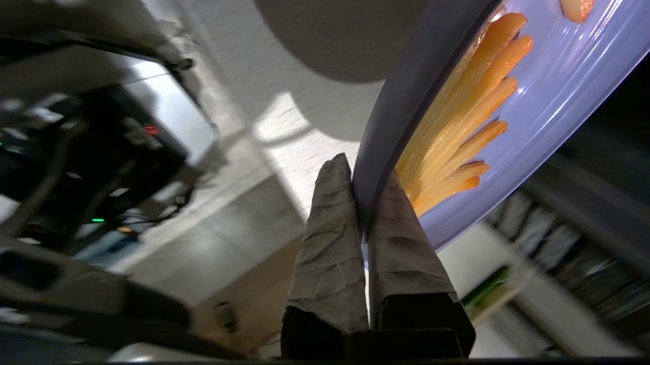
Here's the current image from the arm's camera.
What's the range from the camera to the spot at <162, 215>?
985 millimetres
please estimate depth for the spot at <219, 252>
1588 millimetres
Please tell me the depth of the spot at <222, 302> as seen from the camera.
1823 millimetres
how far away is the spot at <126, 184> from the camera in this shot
880 millimetres
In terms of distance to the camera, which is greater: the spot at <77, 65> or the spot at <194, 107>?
The spot at <194, 107>
